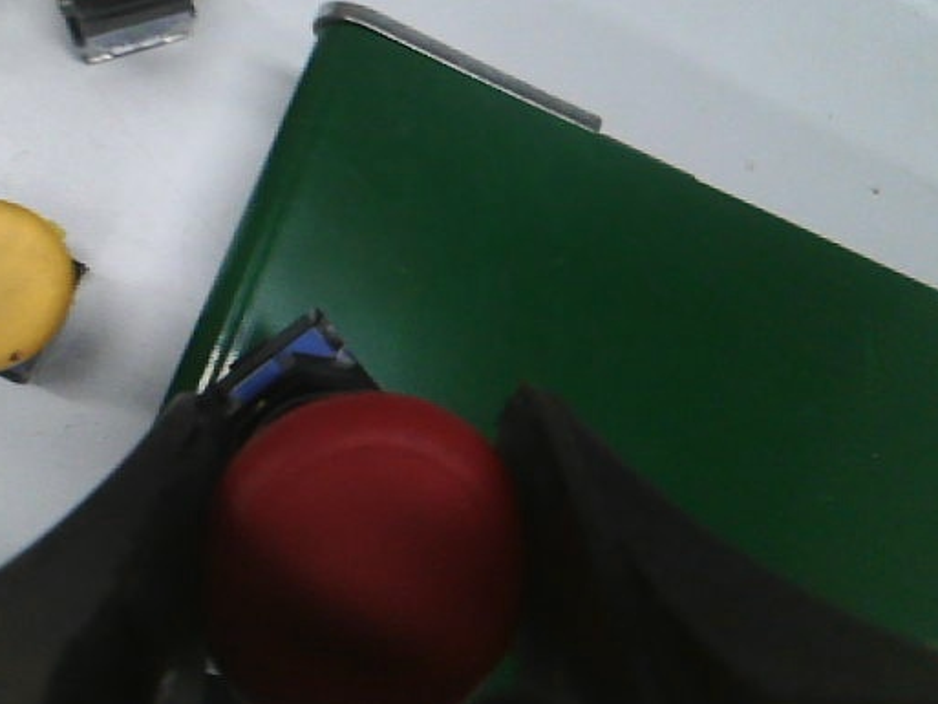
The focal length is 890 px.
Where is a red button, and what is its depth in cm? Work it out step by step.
Position in the image: (368, 554)
Edge pixels: (207, 560), (522, 560)
Size in the image = 522 − 207 = 315 px
True size ≈ 3.5 cm
Depth = focal length × true size / size in the image = 890 × 3.5 / 315 = 9.9 cm
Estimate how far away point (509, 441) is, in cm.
12.2
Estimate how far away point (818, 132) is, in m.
0.346
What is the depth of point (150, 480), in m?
0.096
